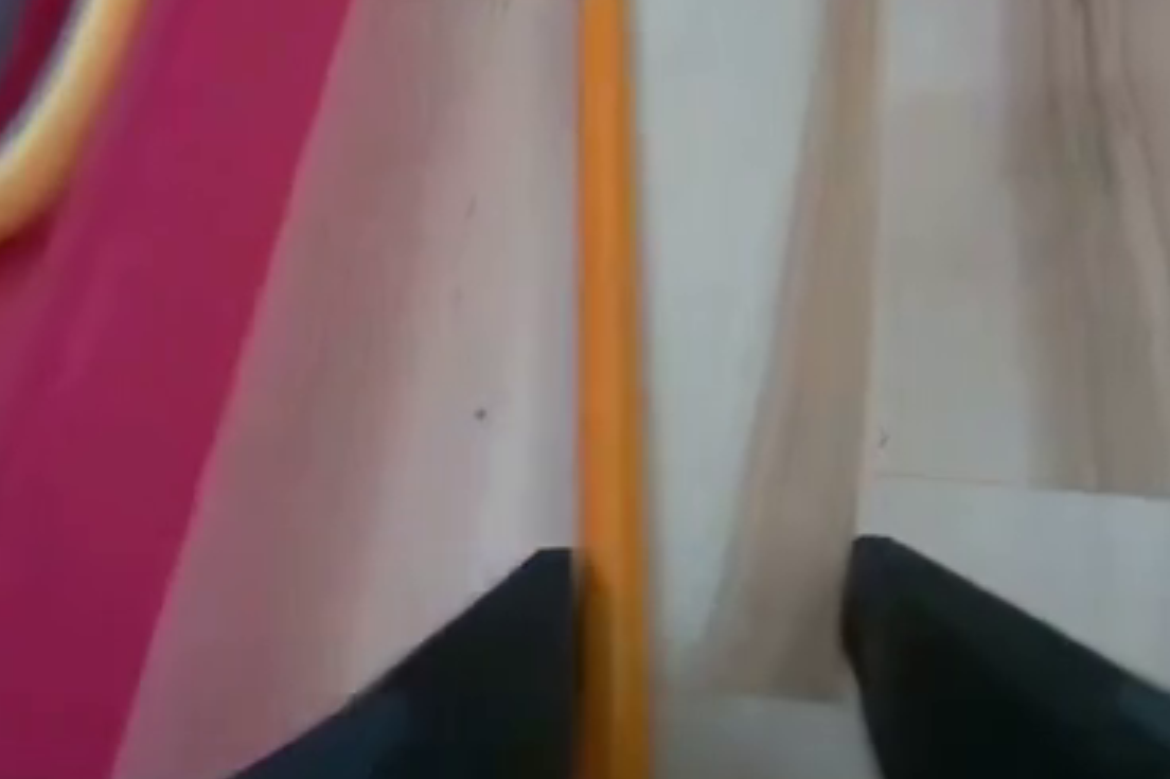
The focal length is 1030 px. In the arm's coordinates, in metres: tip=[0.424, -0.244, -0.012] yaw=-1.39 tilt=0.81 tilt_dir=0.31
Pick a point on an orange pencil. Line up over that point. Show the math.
Orange pencil: pixel (608, 465)
Where the gripper would land: (715, 591)
Gap right in the image ≈ -0.010 m
Gap up in the image ≈ 0.010 m
Image right, in the arm's axes = (cos(yaw), sin(yaw)) = (cos(-1.39), sin(-1.39)) = (0.180, -0.984)
Image up, in the arm's axes = (-sin(yaw), cos(yaw)) = (0.984, 0.180)
Move = gap right × image right + gap up × image up = -0.010 × (0.180, -0.984) + 0.010 × (0.984, 0.180) = (0.008, 0.012) m
New position = tip + move = (0.424, -0.244) + (0.008, 0.012) = (0.432, -0.232) m
Distance to move = √(0.008² + 0.012²) = 0.014 m
Lined up before moving (within 0.02 m)? 0.014 < 0.02, so yes
